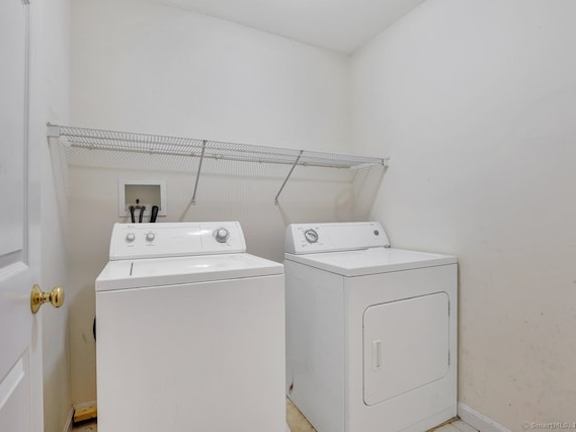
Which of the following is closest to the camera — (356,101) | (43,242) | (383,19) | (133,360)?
(133,360)

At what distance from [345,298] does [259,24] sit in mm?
2048

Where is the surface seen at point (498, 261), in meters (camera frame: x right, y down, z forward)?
(1.11, 0.24, 1.51)

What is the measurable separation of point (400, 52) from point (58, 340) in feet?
8.98

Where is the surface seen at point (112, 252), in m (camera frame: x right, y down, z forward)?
(-0.89, 0.18, 1.46)

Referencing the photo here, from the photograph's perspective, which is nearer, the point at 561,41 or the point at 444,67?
the point at 561,41

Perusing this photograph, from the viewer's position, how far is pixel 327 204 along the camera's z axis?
8.14 ft

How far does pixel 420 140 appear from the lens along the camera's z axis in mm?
1940

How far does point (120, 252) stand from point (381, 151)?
1904 millimetres

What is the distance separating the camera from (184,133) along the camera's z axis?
1961 millimetres

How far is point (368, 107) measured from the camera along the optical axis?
237 cm

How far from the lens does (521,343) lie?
1.42 m

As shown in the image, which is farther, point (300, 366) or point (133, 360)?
point (300, 366)

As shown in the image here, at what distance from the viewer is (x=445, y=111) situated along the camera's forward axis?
1.78m

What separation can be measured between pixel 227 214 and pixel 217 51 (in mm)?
1178

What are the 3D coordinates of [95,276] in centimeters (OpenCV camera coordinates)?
(-117, 37, 176)

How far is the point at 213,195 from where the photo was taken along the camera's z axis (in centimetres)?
205

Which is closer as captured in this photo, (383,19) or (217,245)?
(217,245)

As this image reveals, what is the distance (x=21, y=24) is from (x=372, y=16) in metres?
2.11

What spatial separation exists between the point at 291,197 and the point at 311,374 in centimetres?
126

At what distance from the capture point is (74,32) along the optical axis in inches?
67.0

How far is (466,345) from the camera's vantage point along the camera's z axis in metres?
1.65

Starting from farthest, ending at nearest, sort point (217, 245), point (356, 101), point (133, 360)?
point (356, 101)
point (217, 245)
point (133, 360)
